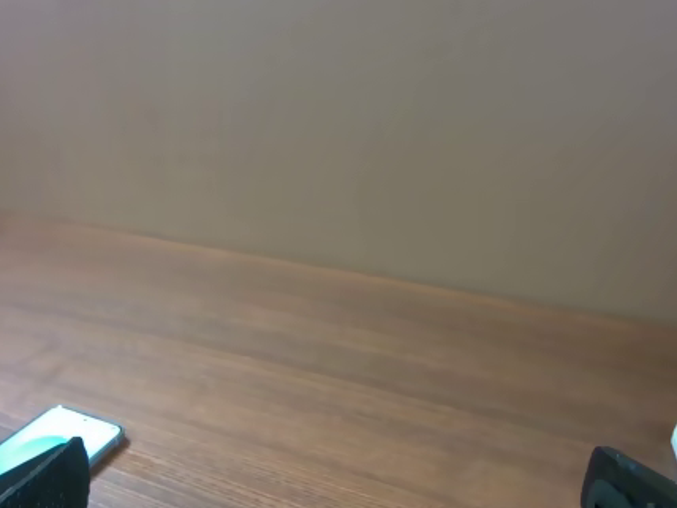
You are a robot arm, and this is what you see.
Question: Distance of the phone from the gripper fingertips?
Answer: approximately 13.6in

